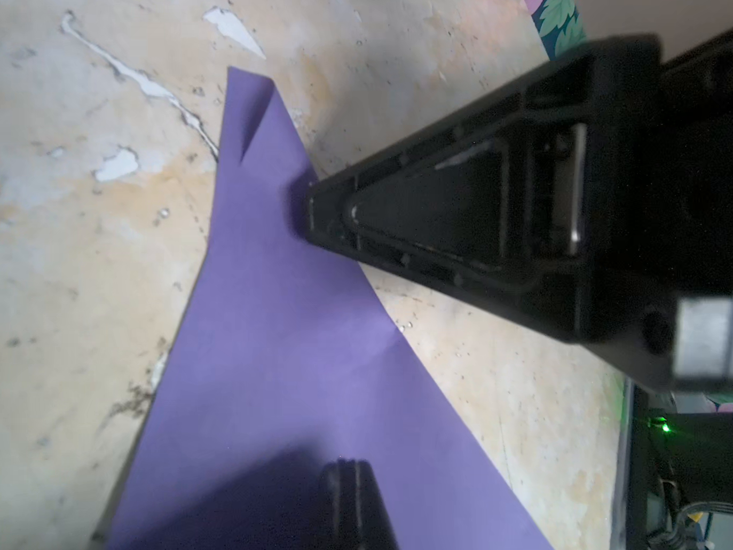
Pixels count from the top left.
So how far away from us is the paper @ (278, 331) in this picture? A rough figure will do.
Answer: It's about 10 cm away.
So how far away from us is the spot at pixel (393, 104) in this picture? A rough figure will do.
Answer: It's about 17 cm away.
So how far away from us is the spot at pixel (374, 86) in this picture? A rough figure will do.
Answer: It's about 16 cm away.
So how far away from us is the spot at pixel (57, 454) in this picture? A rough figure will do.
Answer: It's about 6 cm away.
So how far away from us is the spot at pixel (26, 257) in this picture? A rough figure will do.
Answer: It's about 6 cm away.
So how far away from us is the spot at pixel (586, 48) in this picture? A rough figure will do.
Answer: It's about 7 cm away.
